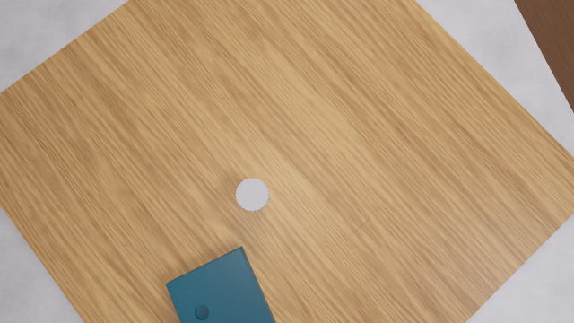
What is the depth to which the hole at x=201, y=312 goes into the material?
0.5 cm
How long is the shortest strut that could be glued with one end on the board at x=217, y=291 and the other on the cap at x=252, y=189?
3.1 cm
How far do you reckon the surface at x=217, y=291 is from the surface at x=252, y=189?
8.7 cm
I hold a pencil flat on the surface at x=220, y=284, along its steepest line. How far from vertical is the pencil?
90°
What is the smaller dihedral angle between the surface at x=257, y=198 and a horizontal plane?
0°
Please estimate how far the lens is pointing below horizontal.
81°
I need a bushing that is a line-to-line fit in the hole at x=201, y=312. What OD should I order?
1.2 cm
